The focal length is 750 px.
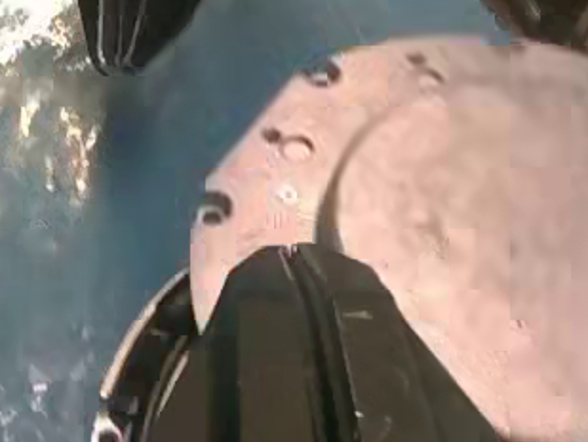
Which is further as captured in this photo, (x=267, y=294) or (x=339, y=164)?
(x=339, y=164)

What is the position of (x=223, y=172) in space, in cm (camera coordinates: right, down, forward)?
(-1.0, -0.7, 11.2)

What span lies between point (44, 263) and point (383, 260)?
83mm

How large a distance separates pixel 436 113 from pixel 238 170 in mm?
33

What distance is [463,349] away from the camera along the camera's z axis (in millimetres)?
94

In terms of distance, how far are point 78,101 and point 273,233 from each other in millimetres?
104

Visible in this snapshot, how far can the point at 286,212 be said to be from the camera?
0.354ft

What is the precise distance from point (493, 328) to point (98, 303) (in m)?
0.086

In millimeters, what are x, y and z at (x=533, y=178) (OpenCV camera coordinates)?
(34, -6, 112)

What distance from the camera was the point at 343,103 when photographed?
0.120 metres

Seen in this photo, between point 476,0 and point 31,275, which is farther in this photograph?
point 476,0

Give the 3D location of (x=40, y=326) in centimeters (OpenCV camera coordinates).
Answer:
(-5.0, 2.1, 14.6)

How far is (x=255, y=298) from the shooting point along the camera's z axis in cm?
7.8

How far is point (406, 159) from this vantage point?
0.376 ft

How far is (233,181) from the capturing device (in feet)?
0.362

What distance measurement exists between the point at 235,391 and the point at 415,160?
59mm

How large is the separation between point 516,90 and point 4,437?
0.345ft

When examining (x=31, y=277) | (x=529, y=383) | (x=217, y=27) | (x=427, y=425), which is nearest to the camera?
(x=427, y=425)

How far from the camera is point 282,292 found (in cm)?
8.0

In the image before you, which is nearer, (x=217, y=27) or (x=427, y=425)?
(x=427, y=425)

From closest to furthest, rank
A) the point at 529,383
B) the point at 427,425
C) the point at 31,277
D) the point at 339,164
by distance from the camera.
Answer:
the point at 427,425 < the point at 529,383 < the point at 339,164 < the point at 31,277

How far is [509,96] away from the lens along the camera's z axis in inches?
4.83

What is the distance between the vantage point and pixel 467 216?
0.354ft
